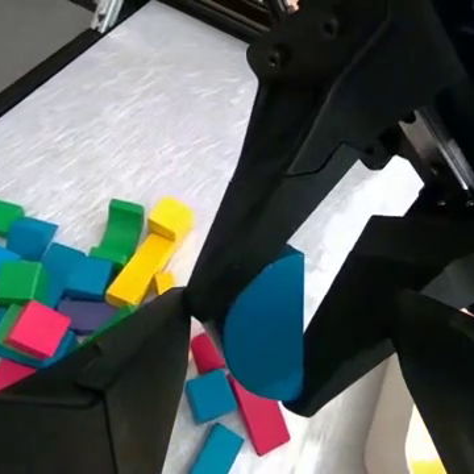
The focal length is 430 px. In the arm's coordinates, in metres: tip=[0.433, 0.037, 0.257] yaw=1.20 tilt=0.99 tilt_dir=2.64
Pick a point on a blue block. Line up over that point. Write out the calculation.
Blue block: at (266, 323)
Where the gripper would land: (287, 309)
Gap right in the picture ≈ -0.008 m
Gap up in the picture ≈ -0.008 m
Picture right, in the arm's axes = (cos(yaw), sin(yaw)) = (cos(1.20), sin(1.20)) = (0.362, 0.932)
Picture up, in the arm's axes = (-sin(yaw), cos(yaw)) = (-0.932, 0.362)
Move = gap right × picture right + gap up × picture up = -0.008 × (0.362, 0.932) + (-0.008) × (-0.932, 0.362) = (0.005, -0.010) m
Goal = tip + move = (0.433, 0.037) + (0.005, -0.010) = (0.438, 0.027) m
Length of the move = √(0.005² + (-0.010)²) = 0.011 m
Already lined up (within 0.02 m)? 0.011 < 0.02, so yes
